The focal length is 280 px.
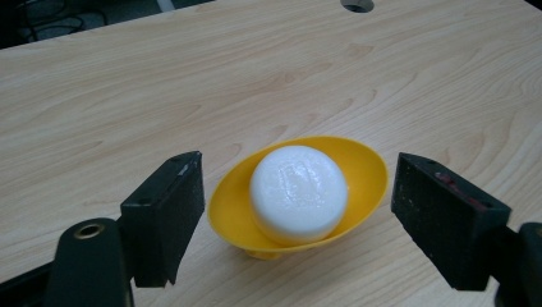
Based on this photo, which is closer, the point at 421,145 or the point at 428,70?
the point at 421,145

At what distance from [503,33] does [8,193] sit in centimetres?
59.8

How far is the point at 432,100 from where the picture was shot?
310mm

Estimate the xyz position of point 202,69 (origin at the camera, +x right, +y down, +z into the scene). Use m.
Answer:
(-0.078, -0.096, 0.316)

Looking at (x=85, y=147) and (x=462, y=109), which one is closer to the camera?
(x=85, y=147)

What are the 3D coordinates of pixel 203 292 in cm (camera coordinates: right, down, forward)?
(-4.8, 10.0, 19.9)

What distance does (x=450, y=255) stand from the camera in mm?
73

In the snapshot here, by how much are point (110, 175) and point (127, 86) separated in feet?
0.354

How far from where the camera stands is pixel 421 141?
0.914ft

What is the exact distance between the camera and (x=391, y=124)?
0.947 feet

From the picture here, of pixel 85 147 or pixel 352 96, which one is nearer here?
pixel 85 147

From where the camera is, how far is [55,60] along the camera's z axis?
1.021 ft

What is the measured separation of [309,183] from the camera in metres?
0.178

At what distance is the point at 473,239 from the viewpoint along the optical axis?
6.6 cm

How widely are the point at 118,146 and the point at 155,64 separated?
0.113m

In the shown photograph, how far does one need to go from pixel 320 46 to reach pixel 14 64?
0.349m

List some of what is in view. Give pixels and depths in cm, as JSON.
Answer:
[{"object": "small yellow bowl", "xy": [357, 173], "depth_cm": 20.7}]

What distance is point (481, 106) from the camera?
0.308 meters
